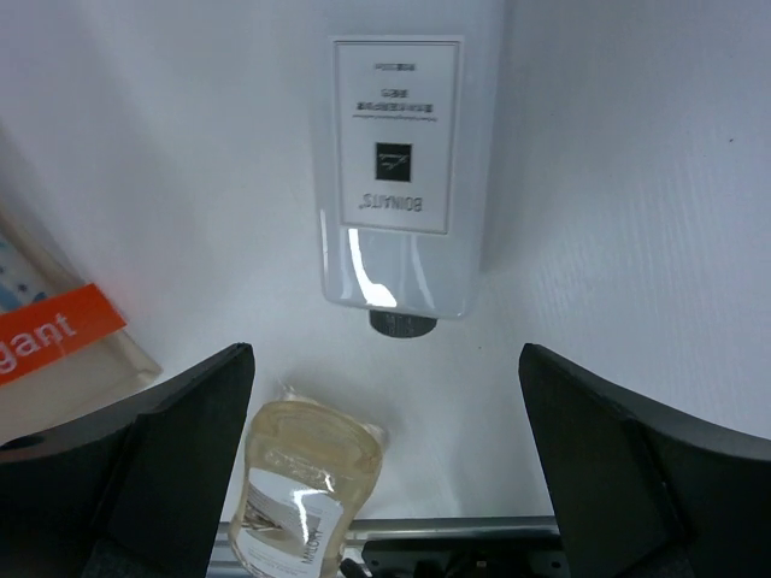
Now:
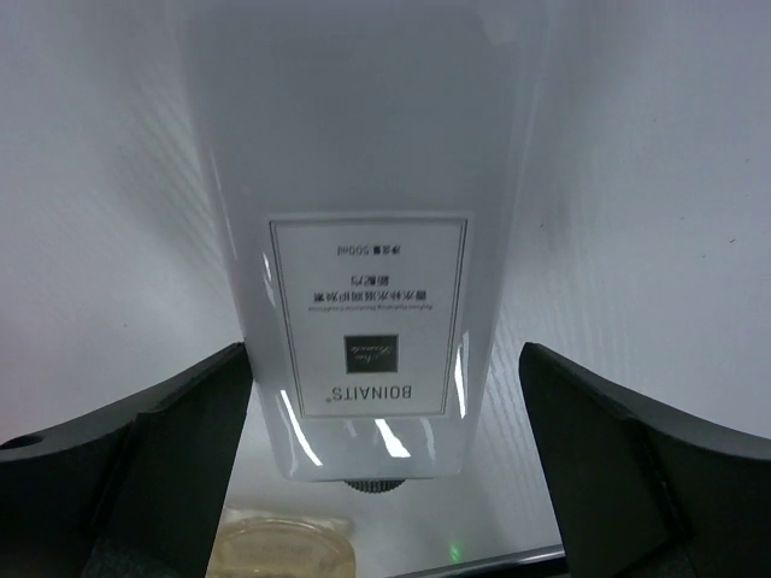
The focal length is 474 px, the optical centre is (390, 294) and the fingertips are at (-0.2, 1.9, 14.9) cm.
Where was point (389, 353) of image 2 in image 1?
[405, 162]
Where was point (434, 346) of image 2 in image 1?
[438, 159]
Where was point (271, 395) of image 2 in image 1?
[323, 205]
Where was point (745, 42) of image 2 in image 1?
out of view
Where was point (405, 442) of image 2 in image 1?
[416, 265]
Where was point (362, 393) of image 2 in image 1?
[385, 201]
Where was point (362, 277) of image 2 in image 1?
[389, 90]
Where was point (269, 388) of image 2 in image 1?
[322, 195]
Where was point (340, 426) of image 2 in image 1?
[368, 237]
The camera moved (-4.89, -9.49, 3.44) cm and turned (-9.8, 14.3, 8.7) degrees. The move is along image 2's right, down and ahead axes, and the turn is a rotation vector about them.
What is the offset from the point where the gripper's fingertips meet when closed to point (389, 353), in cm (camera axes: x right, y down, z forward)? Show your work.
In image 1: (405, 162)
Lens distortion: small
With the camera's turn undone = (405, 162) rotated by (9.8, -14.3, -8.7) degrees = (253, 72)
Shift in y = 72 − 353 = -281 px
Pixels from centre = 72 − 294 = -222 px
Depth = (focal length × move down − pixels from centre × move ahead) / shift = (474 × (-9.49) − (-222) × 3.44) / (-281) = (-4498.26 − (-763.68)) / (-281) = -3734.58 / (-281) = 13.3 cm
Right of the camera = (x − centre x) × depth / focal length = (389 − 390) × 13.3 / 474 = 0.0 cm
Down from the camera = (y − centre y) × depth / focal length = (353 − 294) × 13.3 / 474 = 1.7 cm
Offset = (right, down, depth) − fingertips = (0.0, 1.7, 13.3) − (-0.2, 1.9, 14.9) = (0.2, -0.2, -1.6) cm
Between the fingers? maybe
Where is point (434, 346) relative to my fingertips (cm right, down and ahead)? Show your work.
In image 1: (438, 159)
Lens distortion: small
With the camera's turn undone = (438, 159) rotated by (9.8, -14.3, -8.7) degrees = (289, 67)
Shift in y = 67 − 346 = -279 px
Pixels from centre = 67 − 294 = -227 px
Depth = (focal length × move down − pixels from centre × move ahead) / shift = (474 × (-9.49) − (-227) × 3.44) / (-279) = (-4498.26 − (-780.88)) / (-279) = -3717.38 / (-279) = 13.3 cm
Right of the camera = (x − centre x) × depth / focal length = (434 − 390) × 13.3 / 474 = 1.2 cm
Down from the camera = (y − centre y) × depth / focal length = (346 − 294) × 13.3 / 474 = 1.5 cm
Offset = (right, down, depth) − fingertips = (1.2, 1.5, 13.3) − (-0.2, 1.9, 14.9) = (1.4, -0.4, -1.6) cm
Between the fingers? maybe
